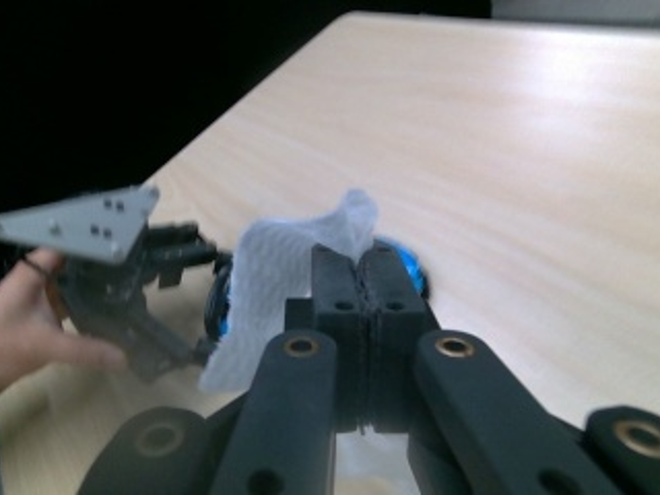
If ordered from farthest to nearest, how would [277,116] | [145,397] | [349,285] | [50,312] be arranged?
[277,116], [145,397], [50,312], [349,285]

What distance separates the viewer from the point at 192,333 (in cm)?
35.3

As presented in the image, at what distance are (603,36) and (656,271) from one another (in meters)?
0.239

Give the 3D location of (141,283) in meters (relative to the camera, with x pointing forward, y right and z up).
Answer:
(0.304, -0.131, -0.025)

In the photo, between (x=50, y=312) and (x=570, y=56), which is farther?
(x=570, y=56)

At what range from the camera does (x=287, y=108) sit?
513 mm

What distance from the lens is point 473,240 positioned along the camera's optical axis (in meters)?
0.309

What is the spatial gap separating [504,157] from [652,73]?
12.4cm

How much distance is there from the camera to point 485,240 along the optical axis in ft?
1.000

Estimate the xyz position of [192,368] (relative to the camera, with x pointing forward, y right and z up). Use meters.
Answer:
(0.330, -0.103, -0.090)

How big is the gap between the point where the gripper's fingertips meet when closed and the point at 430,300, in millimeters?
191

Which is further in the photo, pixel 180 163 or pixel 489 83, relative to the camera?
pixel 180 163

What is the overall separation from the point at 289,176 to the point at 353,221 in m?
0.331

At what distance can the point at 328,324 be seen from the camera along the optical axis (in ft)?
0.264

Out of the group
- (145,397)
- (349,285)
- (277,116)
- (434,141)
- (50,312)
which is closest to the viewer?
(349,285)

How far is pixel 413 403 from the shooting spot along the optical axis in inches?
3.15

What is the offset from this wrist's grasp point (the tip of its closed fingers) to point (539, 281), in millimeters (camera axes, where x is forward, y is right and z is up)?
(160, 121, -14)

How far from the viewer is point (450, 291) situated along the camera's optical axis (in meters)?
0.291

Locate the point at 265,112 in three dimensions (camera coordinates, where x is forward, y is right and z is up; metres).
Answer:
(0.528, -0.077, 0.160)

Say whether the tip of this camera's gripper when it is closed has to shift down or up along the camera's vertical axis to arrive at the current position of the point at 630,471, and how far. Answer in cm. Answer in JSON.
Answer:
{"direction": "down", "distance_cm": 1.8}

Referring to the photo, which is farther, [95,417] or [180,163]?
[180,163]

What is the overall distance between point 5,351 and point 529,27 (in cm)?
50.3

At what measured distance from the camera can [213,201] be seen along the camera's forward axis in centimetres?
45.7

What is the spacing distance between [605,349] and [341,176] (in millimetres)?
241

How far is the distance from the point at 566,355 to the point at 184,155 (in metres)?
0.458

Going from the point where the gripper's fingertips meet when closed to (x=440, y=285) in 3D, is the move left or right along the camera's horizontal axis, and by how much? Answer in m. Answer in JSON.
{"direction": "right", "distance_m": 0.068}

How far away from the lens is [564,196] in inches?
11.89
